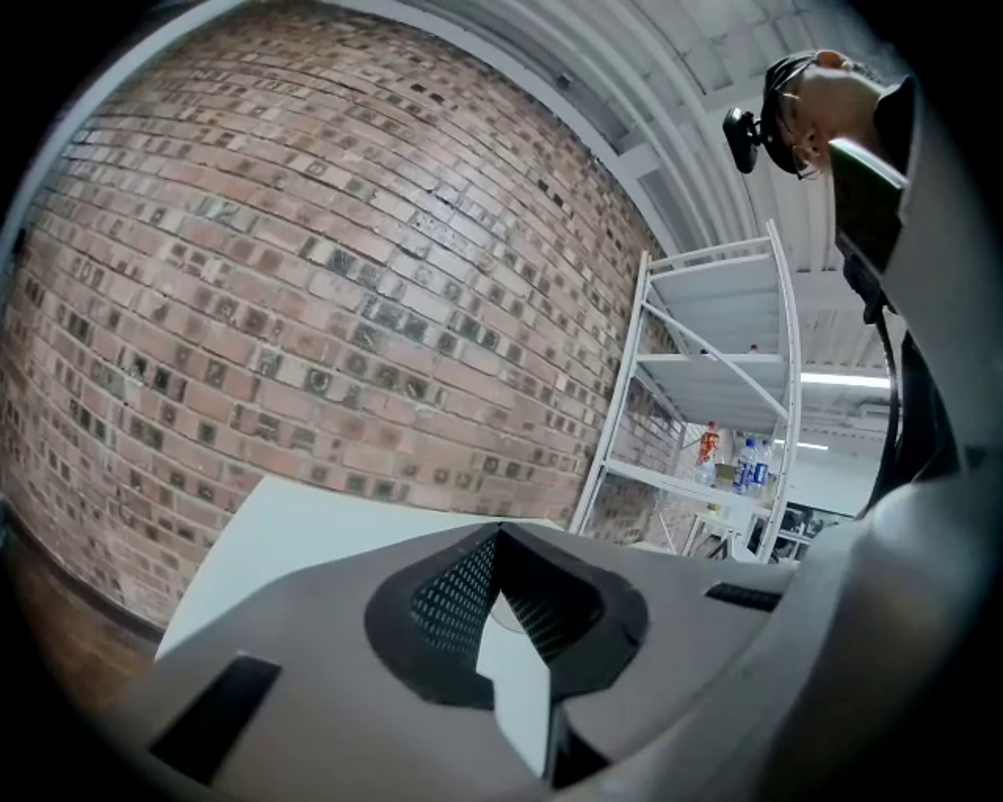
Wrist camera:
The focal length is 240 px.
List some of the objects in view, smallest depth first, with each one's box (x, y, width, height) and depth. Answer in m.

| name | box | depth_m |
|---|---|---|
| white metal shelf | [605, 459, 166, 58] | 0.577 |
| orange bottle | [696, 421, 23, 65] | 0.621 |

